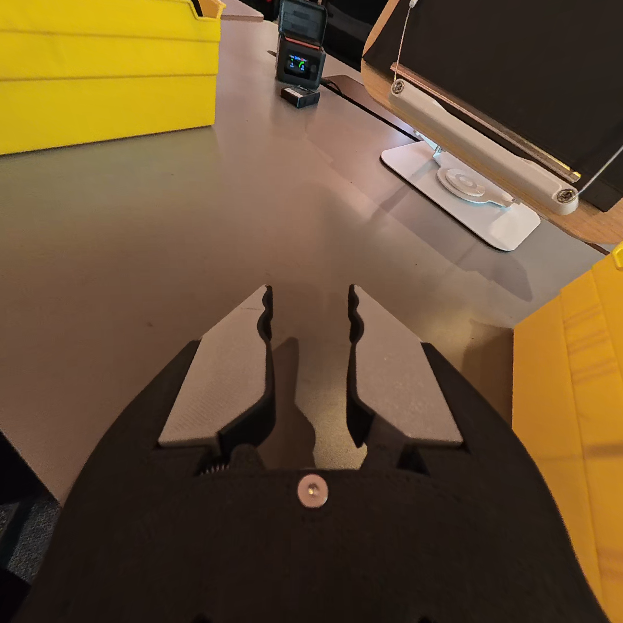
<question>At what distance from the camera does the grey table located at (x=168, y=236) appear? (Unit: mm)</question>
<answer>That's 212 mm.</answer>
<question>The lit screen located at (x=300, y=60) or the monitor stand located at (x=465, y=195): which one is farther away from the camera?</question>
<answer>The lit screen is further away.</answer>
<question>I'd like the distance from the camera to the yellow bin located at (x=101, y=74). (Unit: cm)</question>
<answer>21.4 cm, roughly.</answer>
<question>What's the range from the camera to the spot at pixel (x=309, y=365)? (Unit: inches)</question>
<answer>Estimated at 7.2 in.</answer>
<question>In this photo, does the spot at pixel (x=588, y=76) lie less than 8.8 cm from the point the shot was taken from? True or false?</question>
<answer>False.</answer>
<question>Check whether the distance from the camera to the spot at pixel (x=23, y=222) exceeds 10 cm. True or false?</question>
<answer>True.</answer>
